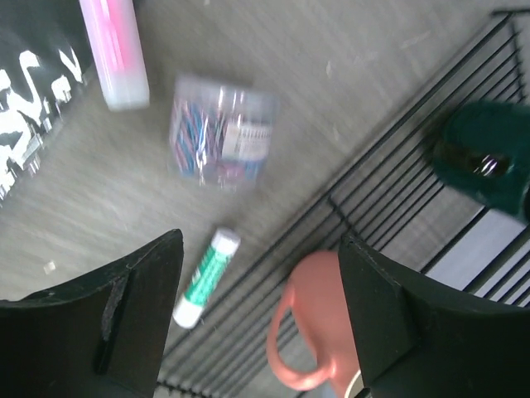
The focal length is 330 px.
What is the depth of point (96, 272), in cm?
9.2
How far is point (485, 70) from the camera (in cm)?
28.3
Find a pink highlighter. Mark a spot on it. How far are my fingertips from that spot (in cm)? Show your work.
Where the fingertips would meet: at (260, 237), depth ≈ 14.9 cm
Pink highlighter: at (109, 18), depth ≈ 15.4 cm
Ahead = object depth - fingertip depth = 15.4 - 14.9 = 0.5 cm
Right of the fingertips ≈ -7.2 cm
Down from the fingertips ≈ -10.4 cm
Straight-line distance = sqrt(ahead^2 + right^2 + down^2) = sqrt(0.5^2 + (-7.2)^2 + (-10.4)^2) = 12.7 cm
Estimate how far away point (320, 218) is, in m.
0.285
